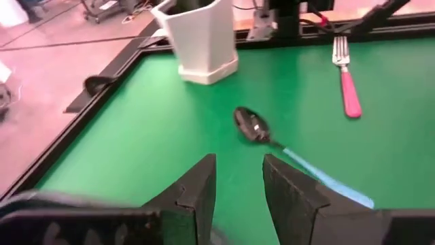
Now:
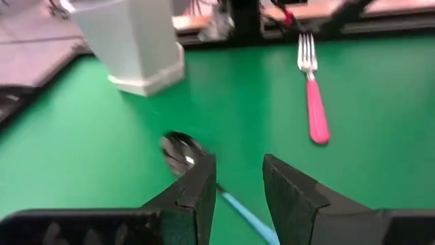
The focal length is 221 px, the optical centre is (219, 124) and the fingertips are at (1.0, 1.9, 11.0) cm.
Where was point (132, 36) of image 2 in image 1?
[207, 37]
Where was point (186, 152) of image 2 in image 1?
[254, 122]
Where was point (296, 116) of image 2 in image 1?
[333, 99]
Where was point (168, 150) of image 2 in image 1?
[240, 120]
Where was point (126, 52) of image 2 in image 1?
[199, 50]
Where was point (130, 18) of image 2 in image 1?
[208, 24]
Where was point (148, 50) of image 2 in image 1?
[215, 48]
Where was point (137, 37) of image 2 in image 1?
[210, 38]
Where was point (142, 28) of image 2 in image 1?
[214, 30]
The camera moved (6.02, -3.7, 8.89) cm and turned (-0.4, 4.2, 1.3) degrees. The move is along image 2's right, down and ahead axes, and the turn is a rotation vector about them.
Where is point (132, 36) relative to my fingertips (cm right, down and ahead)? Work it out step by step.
Same point in image 1: (207, 37)
Lens distortion: small
Corrected for the turn = (207, 37) rotated by (0.4, -4.2, -1.3) degrees = (189, 35)
Disparity in x = 189 − 132 = 57 px
Pixels from centre = 189 − 219 = -30 px
Depth = (focal length × move right − pixels from centre × move ahead) / disparity = (221 × 6.02 − (-30) × 8.89) / 57 = (1330.42 − (-266.7)) / 57 = 1597.12 / 57 = 28.0 cm
Right of the camera ≈ -11.2 cm
Down from the camera ≈ -11.3 cm
Offset = (right, down, depth) − fingertips = (-11.2, -11.3, 28.0) − (1.0, 1.9, 11.0) = (-12.2, -13.2, 17.0) cm
Between the fingers? no
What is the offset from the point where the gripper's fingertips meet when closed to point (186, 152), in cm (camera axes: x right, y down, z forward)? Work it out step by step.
Same point in image 1: (254, 122)
Lens distortion: small
Corrected for the turn = (254, 122) rotated by (0.4, -4.2, -1.3) degrees = (237, 120)
Disparity in x = 237 − 186 = 51 px
Pixels from centre = 237 − 219 = 18 px
Depth = (focal length × move right − pixels from centre × move ahead) / disparity = (221 × 6.02 − 18 × 8.89) / 51 = (1330.42 − 160.02) / 51 = 1170.4 / 51 = 22.9 cm
Right of the camera = (x − centre x) × depth / focal length = (186 − 219) × 22.9 / 221 = -3.4 cm
Down from the camera = (y − centre y) × depth / focal length = (152 − 124) × 22.9 / 221 = 2.9 cm
Offset = (right, down, depth) − fingertips = (-3.4, 2.9, 22.9) − (1.0, 1.9, 11.0) = (-4.4, 1.0, 11.9) cm
Between the fingers? no
